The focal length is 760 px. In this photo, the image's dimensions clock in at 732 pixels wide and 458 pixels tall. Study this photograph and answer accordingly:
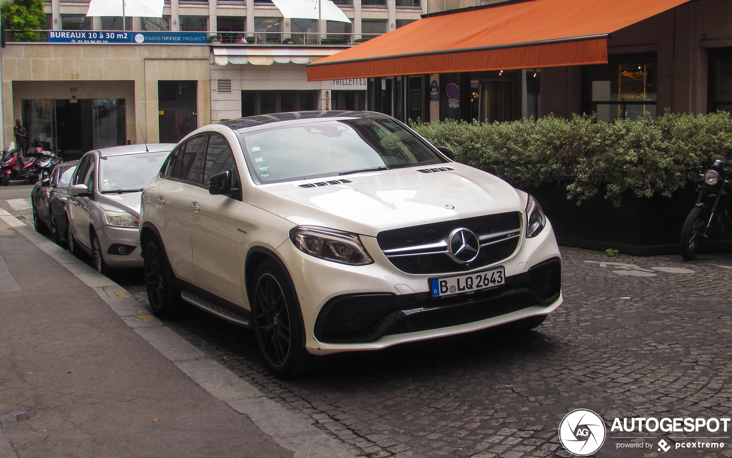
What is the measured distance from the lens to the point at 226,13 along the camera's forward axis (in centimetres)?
5281

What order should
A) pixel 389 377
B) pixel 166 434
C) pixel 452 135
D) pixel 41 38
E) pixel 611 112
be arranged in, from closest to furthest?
pixel 166 434
pixel 389 377
pixel 452 135
pixel 611 112
pixel 41 38

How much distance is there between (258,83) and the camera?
42.7 meters

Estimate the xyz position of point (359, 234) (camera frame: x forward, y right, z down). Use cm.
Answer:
(442, -4, 3)

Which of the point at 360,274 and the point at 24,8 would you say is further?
the point at 24,8

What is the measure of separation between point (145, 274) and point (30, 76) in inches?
1394

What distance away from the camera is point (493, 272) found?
15.2 ft

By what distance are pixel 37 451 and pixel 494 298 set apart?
269 centimetres

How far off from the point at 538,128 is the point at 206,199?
537 centimetres

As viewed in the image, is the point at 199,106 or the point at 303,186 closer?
the point at 303,186

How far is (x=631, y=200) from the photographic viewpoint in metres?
8.73

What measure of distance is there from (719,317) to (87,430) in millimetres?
4612

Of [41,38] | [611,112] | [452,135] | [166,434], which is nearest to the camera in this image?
[166,434]

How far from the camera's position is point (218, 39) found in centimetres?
4128

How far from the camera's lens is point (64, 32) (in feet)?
128

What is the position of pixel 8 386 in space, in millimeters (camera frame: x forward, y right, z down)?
(4973, -2352, 1036)

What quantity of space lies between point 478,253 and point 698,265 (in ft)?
15.1

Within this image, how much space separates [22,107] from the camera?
3928 centimetres

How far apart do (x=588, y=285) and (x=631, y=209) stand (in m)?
1.91

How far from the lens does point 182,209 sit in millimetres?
6180

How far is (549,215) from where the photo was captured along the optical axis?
9875 millimetres

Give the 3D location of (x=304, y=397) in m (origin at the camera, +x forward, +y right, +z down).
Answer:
(4.57, -0.37, 1.02)

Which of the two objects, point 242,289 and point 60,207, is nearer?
point 242,289
